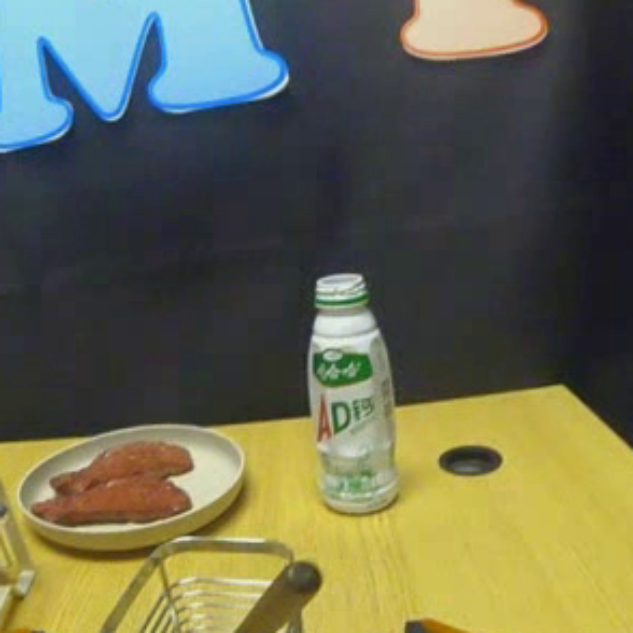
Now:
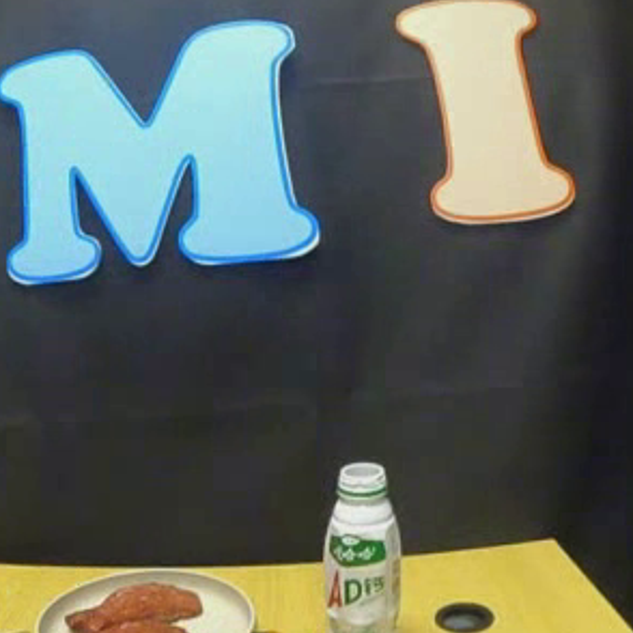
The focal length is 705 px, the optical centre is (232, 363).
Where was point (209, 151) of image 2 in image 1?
[173, 7]
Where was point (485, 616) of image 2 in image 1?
[493, 459]
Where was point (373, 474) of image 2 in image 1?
[351, 282]
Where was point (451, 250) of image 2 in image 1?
[426, 87]
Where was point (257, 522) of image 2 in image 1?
[250, 374]
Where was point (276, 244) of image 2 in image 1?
[246, 86]
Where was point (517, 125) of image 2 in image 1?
out of view
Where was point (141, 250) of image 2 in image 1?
[111, 106]
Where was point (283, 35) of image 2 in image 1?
out of view
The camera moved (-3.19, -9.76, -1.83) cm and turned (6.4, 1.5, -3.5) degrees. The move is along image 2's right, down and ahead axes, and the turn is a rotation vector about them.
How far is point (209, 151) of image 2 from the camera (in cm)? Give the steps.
In image 1: (173, 7)
Lens distortion: too large to triangulate
Estimated depth ≈ 71.2 cm
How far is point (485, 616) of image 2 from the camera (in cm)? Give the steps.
In image 1: (493, 459)
Lens distortion: too large to triangulate
Estimated depth ≈ 57.3 cm
